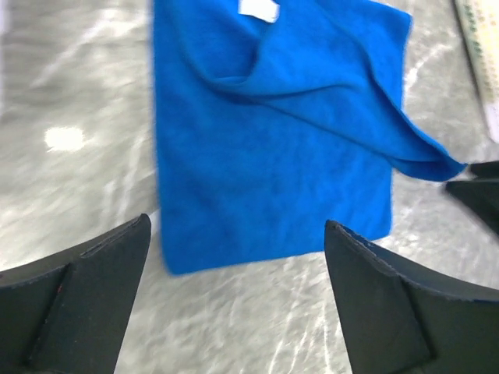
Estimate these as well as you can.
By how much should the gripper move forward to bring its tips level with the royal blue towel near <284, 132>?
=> around 0.161 meters
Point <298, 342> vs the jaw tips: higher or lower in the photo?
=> lower
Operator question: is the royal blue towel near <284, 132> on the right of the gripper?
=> yes
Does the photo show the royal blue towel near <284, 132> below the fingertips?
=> no
